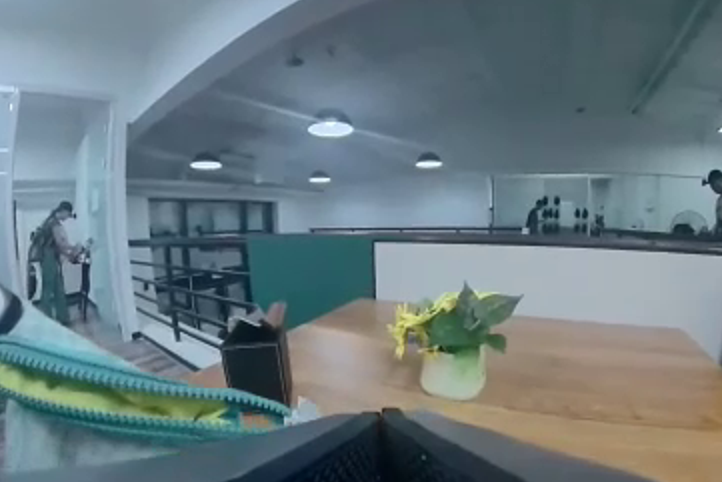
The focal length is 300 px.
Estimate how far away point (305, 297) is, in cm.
124.1
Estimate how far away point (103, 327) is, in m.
2.63
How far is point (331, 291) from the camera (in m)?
1.17
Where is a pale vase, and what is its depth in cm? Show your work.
Position in the image: (449, 375)
Opposite edges: (423, 374), (485, 374)
Apparent span = 485 - 423 = 62 px
Physical span: about 9.7 cm
Distance = focal length * physical span / apparent span = 300 * 9.7 / 62 = 46.9 cm
